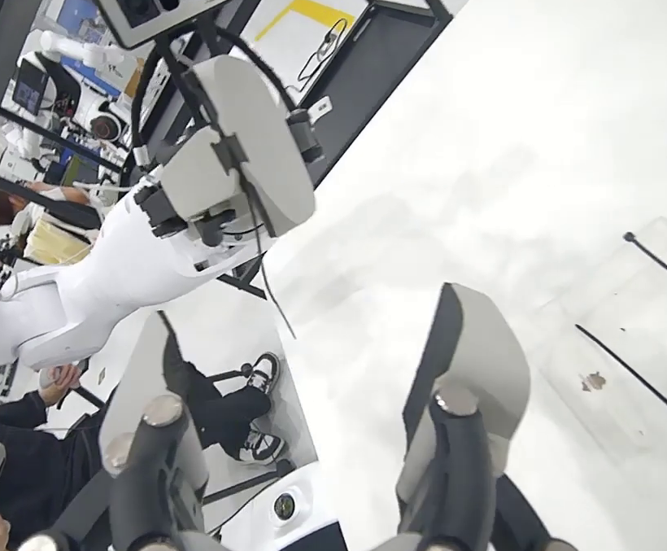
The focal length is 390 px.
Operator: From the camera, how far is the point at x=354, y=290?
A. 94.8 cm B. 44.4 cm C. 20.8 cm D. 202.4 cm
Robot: B.
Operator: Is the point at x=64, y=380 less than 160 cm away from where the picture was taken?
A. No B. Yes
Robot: B.
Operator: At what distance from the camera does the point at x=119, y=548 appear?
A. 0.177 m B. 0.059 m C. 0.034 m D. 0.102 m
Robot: B.
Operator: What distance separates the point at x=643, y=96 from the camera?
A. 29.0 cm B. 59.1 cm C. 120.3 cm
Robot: A.
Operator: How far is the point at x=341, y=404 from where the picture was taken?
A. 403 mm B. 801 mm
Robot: A.
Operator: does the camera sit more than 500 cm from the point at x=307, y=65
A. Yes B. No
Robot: B.
